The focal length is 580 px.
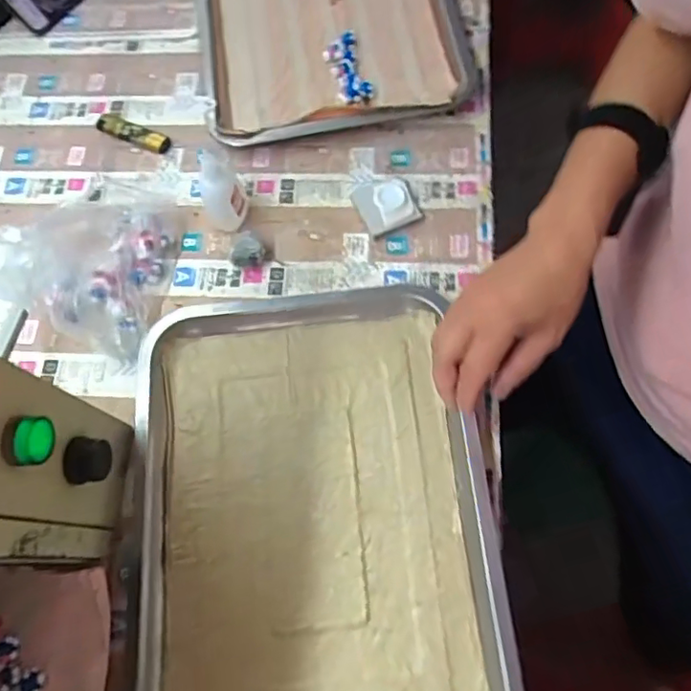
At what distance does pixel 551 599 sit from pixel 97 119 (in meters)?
0.776

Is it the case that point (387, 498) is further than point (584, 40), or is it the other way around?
point (584, 40)

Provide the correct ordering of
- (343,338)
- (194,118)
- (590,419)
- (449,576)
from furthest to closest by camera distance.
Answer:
(590,419) → (194,118) → (343,338) → (449,576)

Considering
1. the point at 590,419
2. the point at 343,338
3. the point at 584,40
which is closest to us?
the point at 343,338

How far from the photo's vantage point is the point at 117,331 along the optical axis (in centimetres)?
47.5

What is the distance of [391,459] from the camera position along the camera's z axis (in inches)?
17.55

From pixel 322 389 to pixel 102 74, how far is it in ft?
1.309

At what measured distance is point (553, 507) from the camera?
754 millimetres

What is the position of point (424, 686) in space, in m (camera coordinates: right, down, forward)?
(0.053, 0.230, 0.388)

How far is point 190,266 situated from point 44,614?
0.971 ft

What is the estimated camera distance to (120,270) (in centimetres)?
48.9

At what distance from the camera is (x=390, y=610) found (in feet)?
1.341

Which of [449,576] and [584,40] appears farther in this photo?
[584,40]

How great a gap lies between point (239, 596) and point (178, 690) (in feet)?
0.229

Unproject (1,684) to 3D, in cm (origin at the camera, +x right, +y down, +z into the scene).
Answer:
(-23.5, 23.2, 39.2)

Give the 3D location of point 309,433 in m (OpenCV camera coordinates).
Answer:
(-0.029, 0.070, 0.461)

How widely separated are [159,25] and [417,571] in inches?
22.66

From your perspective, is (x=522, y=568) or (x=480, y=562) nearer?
(x=480, y=562)

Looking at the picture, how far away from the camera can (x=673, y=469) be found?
2.202 feet

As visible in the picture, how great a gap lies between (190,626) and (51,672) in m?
0.097

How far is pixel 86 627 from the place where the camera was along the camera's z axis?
410 millimetres

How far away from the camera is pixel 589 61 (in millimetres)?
1317

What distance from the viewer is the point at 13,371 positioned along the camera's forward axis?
326 mm
